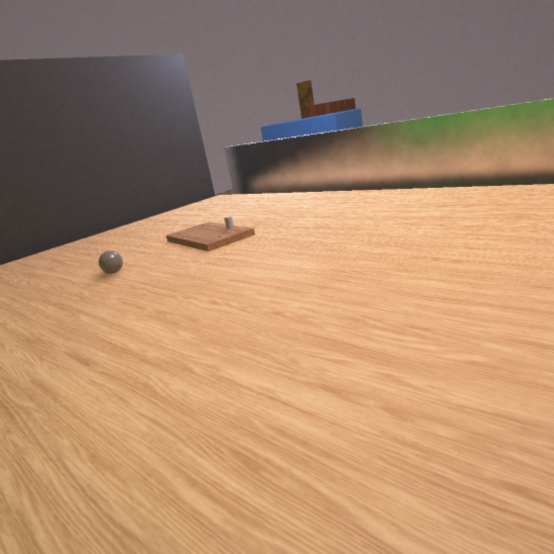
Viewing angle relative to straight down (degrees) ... 70
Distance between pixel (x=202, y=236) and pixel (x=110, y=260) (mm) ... 193
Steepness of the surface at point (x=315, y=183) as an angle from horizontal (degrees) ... 90
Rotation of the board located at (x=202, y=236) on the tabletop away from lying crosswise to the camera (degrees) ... 52
